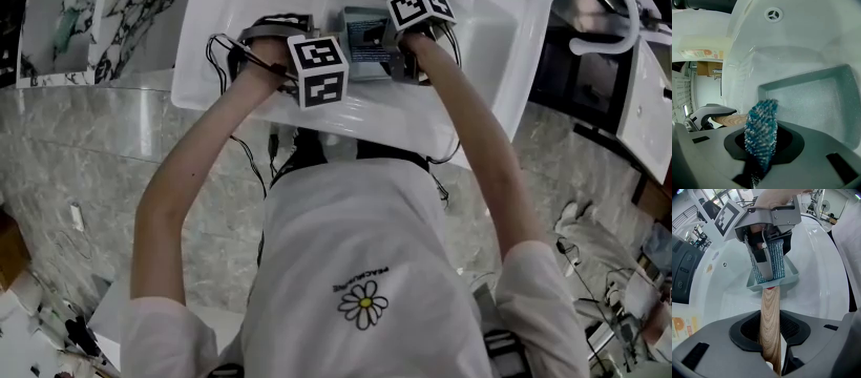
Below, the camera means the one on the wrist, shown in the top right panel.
more distant: pixel 762,68 or the small square grey-blue pan at 817,106 ... Pixel 762,68
pixel 811,92 depth estimate ... 106 mm
straight-line distance the small square grey-blue pan at 817,106 to pixel 734,101 ... 262 mm
camera range to pixel 797,96 ... 118 mm
closer one (pixel 732,57, pixel 722,124) ... Pixel 722,124
